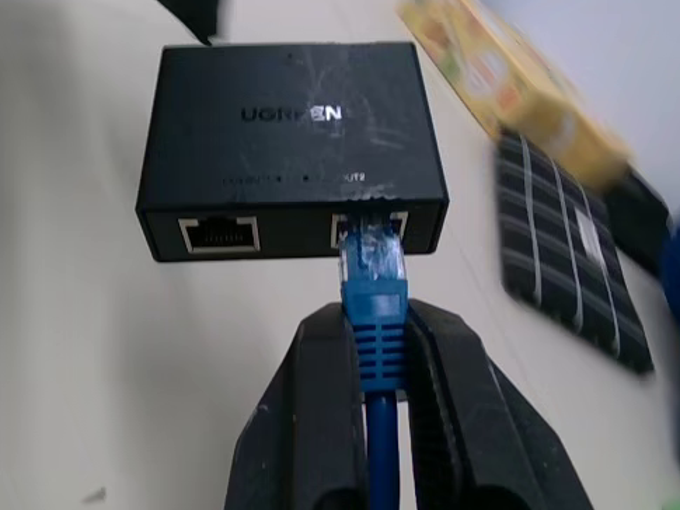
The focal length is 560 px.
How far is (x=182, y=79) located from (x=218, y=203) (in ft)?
0.112

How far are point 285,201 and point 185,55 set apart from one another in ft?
0.150

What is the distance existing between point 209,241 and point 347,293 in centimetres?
3.0

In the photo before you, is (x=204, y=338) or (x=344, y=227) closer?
(x=344, y=227)

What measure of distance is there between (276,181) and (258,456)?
0.175 ft

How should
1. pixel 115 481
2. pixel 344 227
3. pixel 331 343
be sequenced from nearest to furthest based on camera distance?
pixel 331 343 → pixel 344 227 → pixel 115 481

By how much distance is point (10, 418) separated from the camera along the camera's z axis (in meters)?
0.144

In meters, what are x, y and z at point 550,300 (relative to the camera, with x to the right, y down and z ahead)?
(0.133, 0.029, 0.354)

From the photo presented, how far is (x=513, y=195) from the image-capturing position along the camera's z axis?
0.419 m

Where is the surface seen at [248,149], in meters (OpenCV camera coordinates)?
(-0.017, -0.020, 0.106)

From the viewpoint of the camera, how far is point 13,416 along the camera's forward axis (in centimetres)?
14.4

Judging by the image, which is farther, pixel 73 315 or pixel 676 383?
pixel 676 383

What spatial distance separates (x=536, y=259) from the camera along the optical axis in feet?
1.220

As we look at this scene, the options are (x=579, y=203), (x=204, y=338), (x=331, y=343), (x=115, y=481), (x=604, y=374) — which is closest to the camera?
(x=331, y=343)

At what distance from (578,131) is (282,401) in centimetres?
51.8

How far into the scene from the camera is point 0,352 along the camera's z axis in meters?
0.153

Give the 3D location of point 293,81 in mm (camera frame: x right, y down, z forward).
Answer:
(-10, -37, 118)

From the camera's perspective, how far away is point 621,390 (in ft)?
1.199

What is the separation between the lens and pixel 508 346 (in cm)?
32.0

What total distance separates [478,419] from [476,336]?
0.018 meters

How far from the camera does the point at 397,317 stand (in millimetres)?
93

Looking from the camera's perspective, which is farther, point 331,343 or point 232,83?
point 232,83

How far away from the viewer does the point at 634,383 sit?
0.382 m
